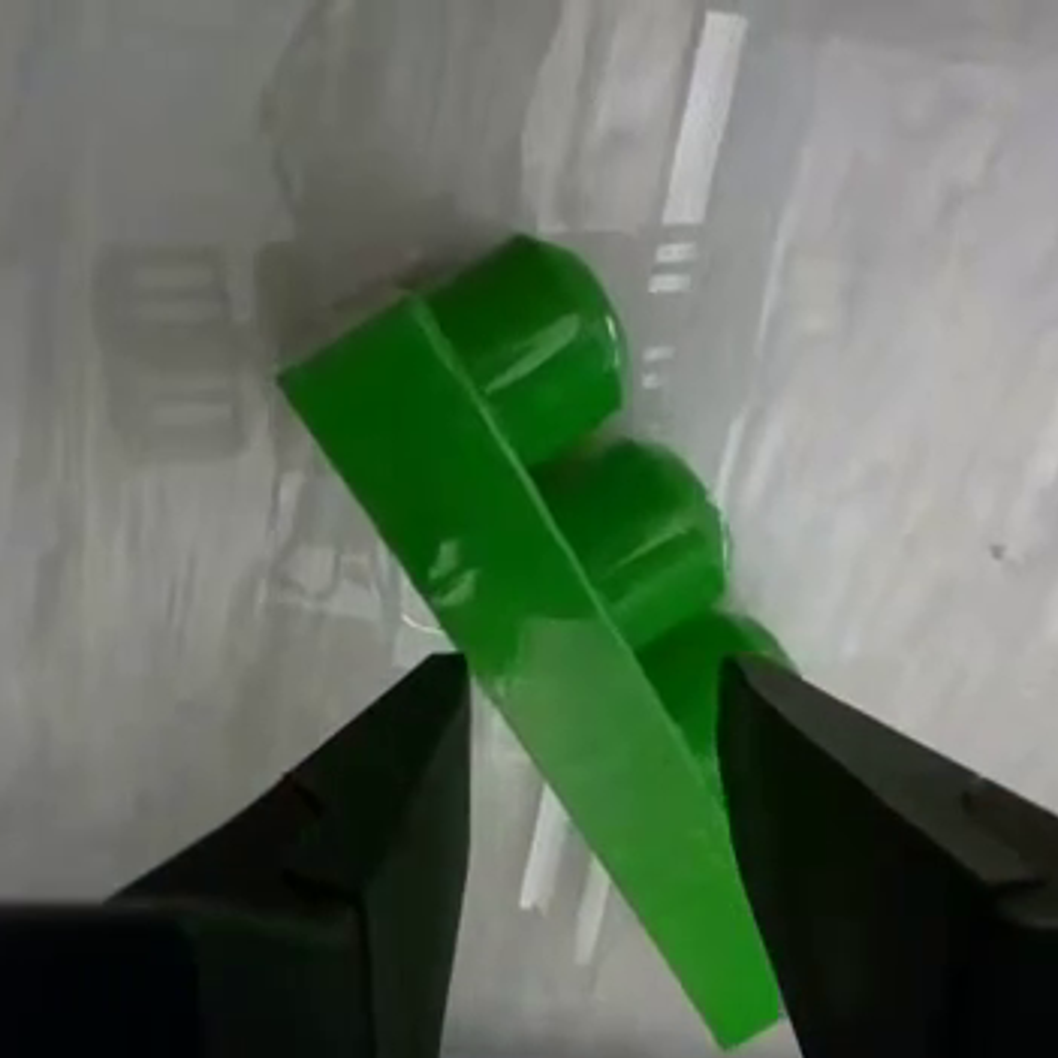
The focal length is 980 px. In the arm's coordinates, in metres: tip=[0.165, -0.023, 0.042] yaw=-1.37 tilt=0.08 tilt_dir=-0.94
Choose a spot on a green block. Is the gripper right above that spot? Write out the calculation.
Green block: at (553, 529)
Spot straight below the gripper: (563, 644)
Offset right in the image ≈ -0.002 m
Offset up in the image ≈ 0.015 m
Image right, in the arm's axes = (cos(yaw), sin(yaw)) = (cos(-1.37), sin(-1.37)) = (0.199, -0.980)
Image up, in the arm's axes = (-sin(yaw), cos(yaw)) = (0.980, 0.199)
Move = offset right * image right + offset up * image up = -0.002 * (0.199, -0.980) + 0.015 * (0.980, 0.199) = (0.014, 0.005) m
New position = tip + move = (0.165, -0.023) + (0.014, 0.005) = (0.179, -0.018) m
Distance to move = sqrt(0.014^2 + 0.005^2) = 0.015 m
Lined up (within 0.02 m)? 0.015 < 0.02, so yes
